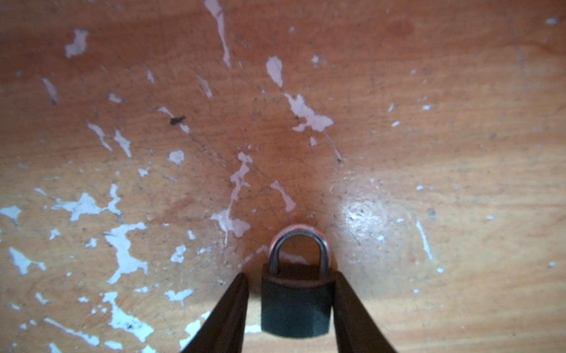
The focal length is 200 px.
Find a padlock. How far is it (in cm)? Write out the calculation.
Location: (297, 286)
Endpoints: (262, 279), (334, 283)
Apparent span = sqrt((334 - 262)**2 + (283 - 279)**2) = 72 px
Actual span ~ 3.1 cm
Distance from the camera = focal length * actual span / apparent span = 200 * 3.1 / 72 = 8.6 cm
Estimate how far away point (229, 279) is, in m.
0.097
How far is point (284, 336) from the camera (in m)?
0.086
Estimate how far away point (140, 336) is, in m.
0.106
